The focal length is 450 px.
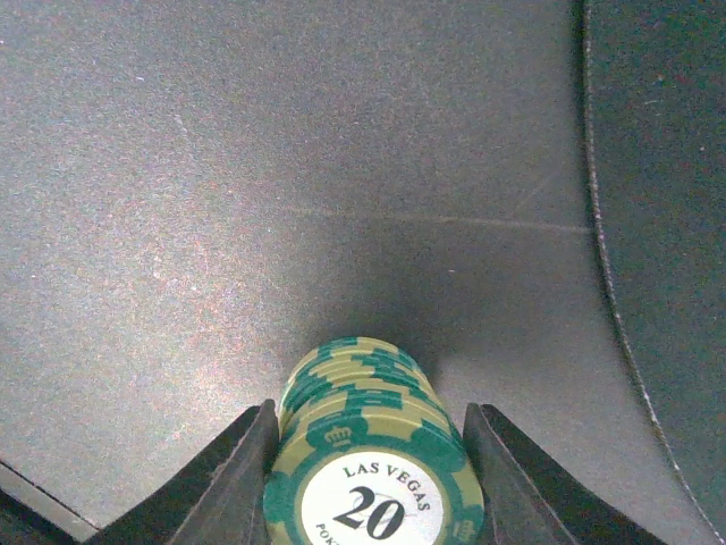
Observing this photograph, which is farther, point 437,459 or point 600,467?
point 600,467

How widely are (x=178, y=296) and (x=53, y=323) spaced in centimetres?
3.5

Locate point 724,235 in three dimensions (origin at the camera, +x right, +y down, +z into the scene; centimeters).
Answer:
(8.7, -0.9, 10.4)

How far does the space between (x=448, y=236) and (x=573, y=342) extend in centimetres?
4.3

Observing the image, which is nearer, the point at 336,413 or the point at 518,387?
the point at 336,413

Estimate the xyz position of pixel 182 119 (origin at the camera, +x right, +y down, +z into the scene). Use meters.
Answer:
(-0.041, -0.036, 0.103)

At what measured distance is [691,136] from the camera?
0.326 ft

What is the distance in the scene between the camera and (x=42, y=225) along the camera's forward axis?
0.11m

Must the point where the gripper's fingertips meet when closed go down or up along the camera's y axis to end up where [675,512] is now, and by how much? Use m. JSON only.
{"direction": "down", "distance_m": 0.034}

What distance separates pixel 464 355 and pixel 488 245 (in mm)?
29

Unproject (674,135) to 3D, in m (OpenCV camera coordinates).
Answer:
(0.072, -0.031, 0.099)

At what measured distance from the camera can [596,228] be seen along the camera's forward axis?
105mm

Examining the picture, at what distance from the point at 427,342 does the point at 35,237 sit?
0.10 m

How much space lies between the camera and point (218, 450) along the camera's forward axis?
70mm

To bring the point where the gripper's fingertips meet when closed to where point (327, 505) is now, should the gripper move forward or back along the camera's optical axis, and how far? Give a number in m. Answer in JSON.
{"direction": "back", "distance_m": 0.019}

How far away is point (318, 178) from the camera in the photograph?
0.11 metres

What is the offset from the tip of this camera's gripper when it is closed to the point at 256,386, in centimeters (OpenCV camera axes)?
(-3.0, -0.3, 2.3)

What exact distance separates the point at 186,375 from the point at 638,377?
11.8cm

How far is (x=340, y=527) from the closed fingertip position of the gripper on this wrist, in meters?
0.02

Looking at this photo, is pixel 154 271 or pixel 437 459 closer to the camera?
pixel 437 459

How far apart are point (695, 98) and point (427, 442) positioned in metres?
0.10

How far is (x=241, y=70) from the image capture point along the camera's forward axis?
101mm

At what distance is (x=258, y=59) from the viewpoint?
10.0 cm

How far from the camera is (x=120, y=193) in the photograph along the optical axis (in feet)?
0.35

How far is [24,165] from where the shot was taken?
0.11 m
